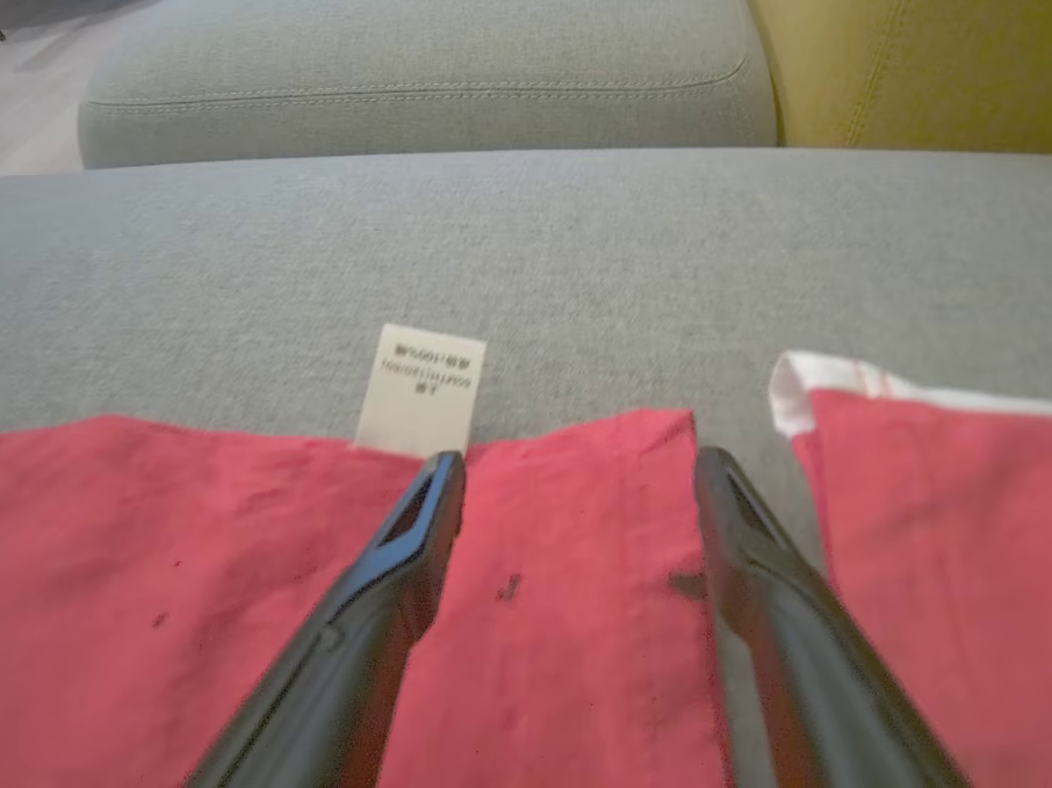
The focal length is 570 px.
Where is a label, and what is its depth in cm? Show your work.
Pixel: (425, 366)
Opposite edges: (409, 455), (432, 334)
Apparent span = sqrt((432 - 409)^2 + (455 - 334)^2) = 123 px
Actual span ≈ 3.1 cm
Depth = focal length * actual span / apparent span = 570 * 3.1 / 123 = 14.4 cm
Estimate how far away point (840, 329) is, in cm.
17.4
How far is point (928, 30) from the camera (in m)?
0.322
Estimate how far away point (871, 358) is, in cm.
16.6
